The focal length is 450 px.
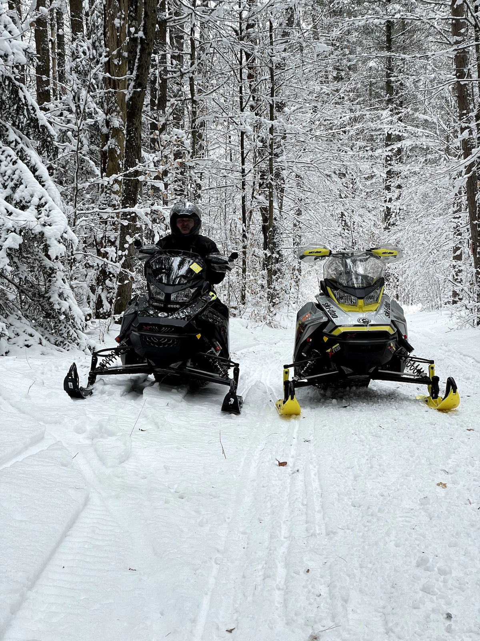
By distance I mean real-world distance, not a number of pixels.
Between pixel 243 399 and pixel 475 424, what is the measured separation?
2.14m

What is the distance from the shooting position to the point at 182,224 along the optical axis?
540cm

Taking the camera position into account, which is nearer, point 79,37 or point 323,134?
point 79,37

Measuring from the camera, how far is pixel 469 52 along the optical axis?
9.17m

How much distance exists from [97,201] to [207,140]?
6162mm

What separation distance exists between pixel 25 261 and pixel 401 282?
1350 centimetres

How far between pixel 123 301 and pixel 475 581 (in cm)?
743

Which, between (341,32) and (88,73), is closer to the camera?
(88,73)

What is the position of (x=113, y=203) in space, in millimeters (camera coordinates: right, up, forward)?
(-2096, 1924, 7461)

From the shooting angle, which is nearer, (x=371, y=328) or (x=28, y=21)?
(x=371, y=328)

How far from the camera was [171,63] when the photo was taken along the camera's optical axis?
1247cm

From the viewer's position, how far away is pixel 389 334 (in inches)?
171

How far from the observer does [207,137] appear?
13516 millimetres

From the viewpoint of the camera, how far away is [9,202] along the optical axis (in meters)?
5.52

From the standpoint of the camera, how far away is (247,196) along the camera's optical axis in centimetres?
1338

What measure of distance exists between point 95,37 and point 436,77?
7.67m

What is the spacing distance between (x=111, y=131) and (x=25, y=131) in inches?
90.9

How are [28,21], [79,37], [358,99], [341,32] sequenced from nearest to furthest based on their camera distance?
[28,21], [79,37], [341,32], [358,99]

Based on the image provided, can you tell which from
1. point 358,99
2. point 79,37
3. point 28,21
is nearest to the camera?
point 28,21

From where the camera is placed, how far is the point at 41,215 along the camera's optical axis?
5.39 m

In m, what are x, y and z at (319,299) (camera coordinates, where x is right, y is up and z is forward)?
(0.87, 0.23, 4.93)

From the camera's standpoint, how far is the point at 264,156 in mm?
13609

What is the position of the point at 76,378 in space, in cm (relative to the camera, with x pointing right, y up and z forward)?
(-150, -53, 414)
